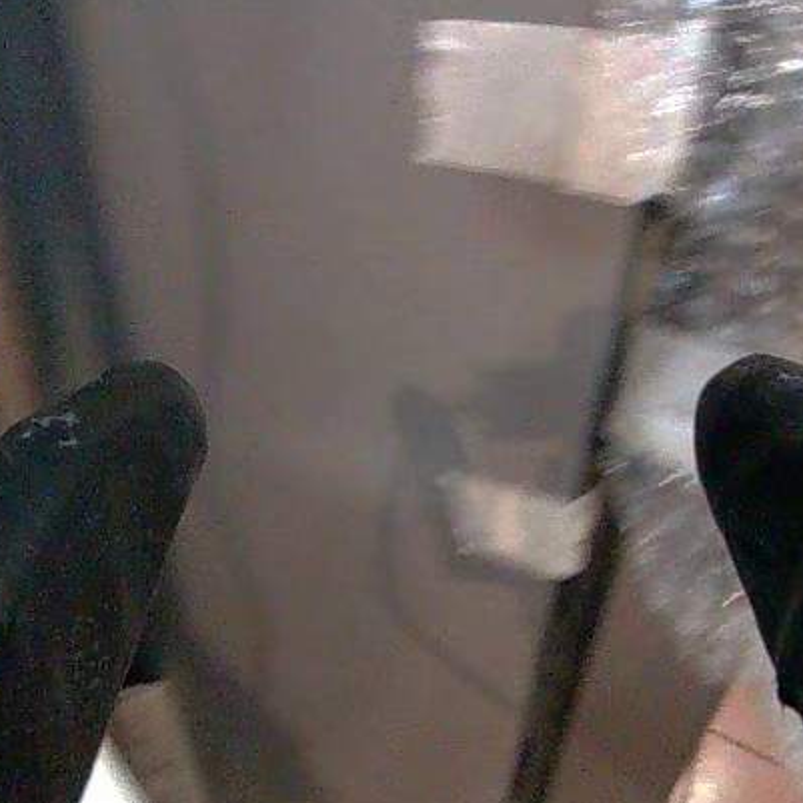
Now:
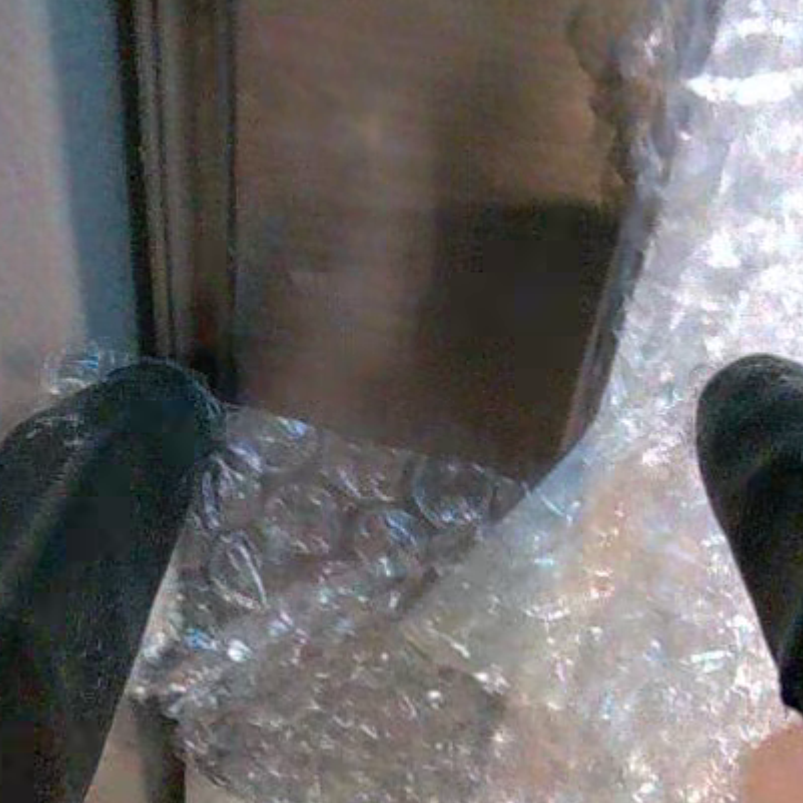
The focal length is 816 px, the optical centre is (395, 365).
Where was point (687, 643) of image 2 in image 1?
out of view
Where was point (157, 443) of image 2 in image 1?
on the gripper
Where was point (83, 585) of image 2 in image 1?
on the gripper
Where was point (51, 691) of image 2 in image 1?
on the gripper
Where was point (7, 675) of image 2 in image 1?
on the gripper
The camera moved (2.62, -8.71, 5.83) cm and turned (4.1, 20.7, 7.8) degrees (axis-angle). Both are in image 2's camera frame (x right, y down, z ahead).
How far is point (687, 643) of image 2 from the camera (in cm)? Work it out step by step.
In image 1: out of view, so can't triangulate
Depth ≈ 12.7 cm
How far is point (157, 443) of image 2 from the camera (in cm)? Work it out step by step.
In image 1: it moves with the camera, so can't triangulate
Depth ≈ 8.7 cm
